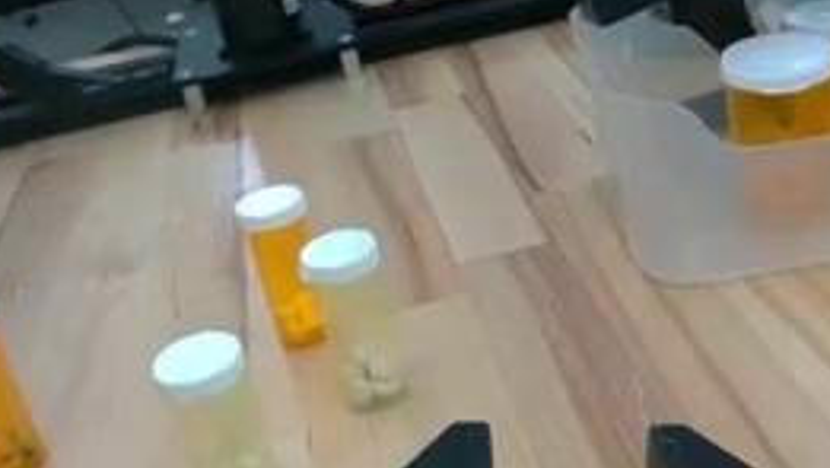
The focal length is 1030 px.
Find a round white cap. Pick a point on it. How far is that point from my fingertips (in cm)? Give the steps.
Where the fingertips would meet: pixel (584, 456), depth ~ 10.9 cm
Round white cap: pixel (195, 370), depth ~ 29.0 cm
Forward = object depth - fingertip depth = 29.0 - 10.9 = 18.1 cm
Right of the fingertips ~ -9.3 cm
Down from the fingertips ~ 0.7 cm
Total distance = sqrt(forward**2 + right**2 + down**2) = sqrt(18.1**2 + (-9.3)**2 + 0.7**2) = 20.4 cm
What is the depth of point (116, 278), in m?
0.490
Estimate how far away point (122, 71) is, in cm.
70.8
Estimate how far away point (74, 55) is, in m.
0.789
